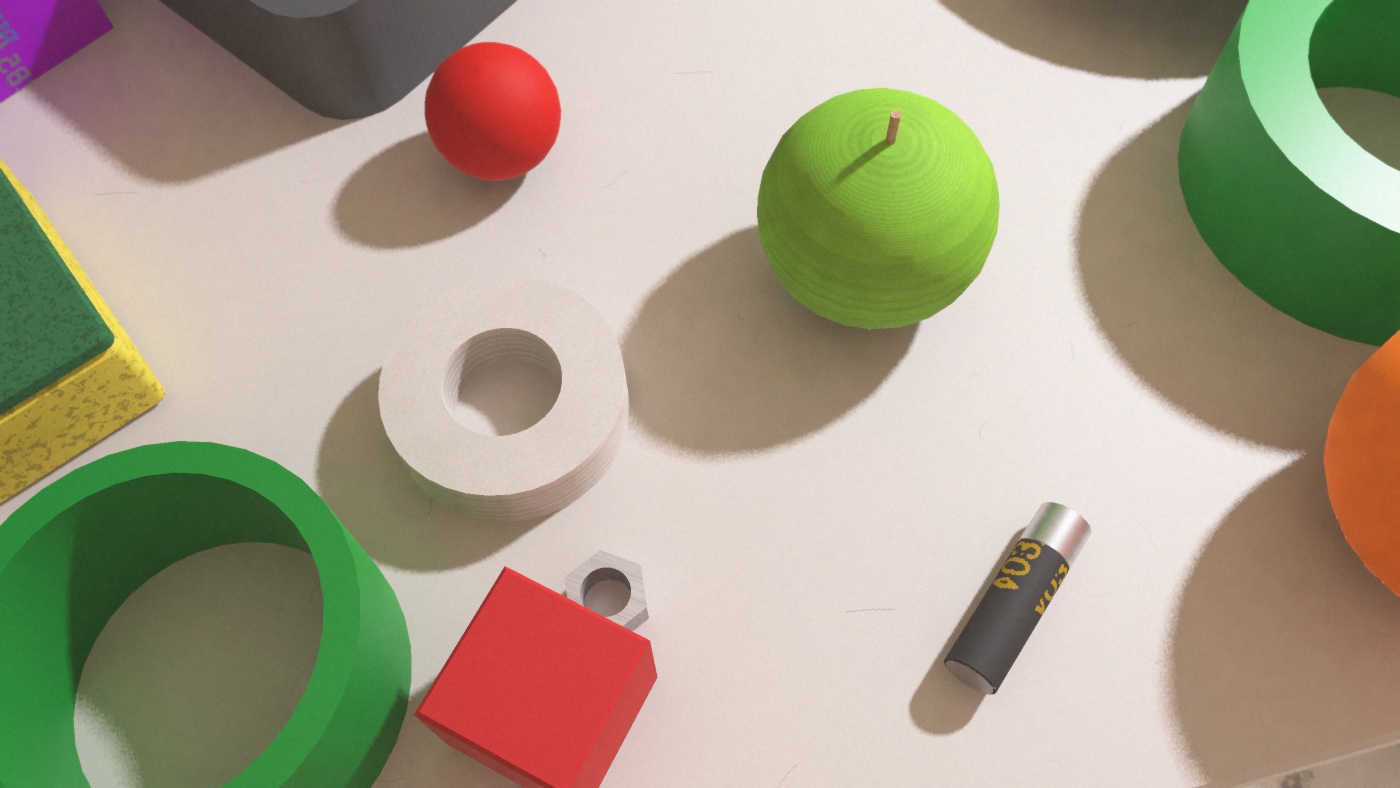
I'm trying to figure out how much farther back the ball at pixel (492, 111) is than the cube at pixel (540, 687). Any idea? Reply in plain English.
Answer: The gap is 0.074m.
Of the two, the surface at (441, 18) and the surface at (445, 451), which is closest to the camera? Reply in plain English.
Answer: The surface at (445, 451) is closest.
Find the depth of the surface at (802, 776). Reply in plain English.
Answer: Roughly 0.288m from the viewpoint.
Could you work out the distance between the battery at pixel (1018, 597) and the ball at pixel (492, 111)? Reply in plain English.
Answer: It's about 0.192m.
Compute the depth of the nut at pixel (611, 571) in camera coordinates. Reply in plain English.
Answer: 0.304m or so.
The battery at pixel (1018, 597) is how far from the camera? Reply in plain English.
Answer: It's about 0.292m away.
Report the depth value at the surface at (43, 3). Reply in plain English.
Answer: 0.372m from the camera.
How far off is the cube at pixel (540, 687) from the nut at pixel (611, 571)? Reply in plain English.
Answer: Looks like 0.049m.
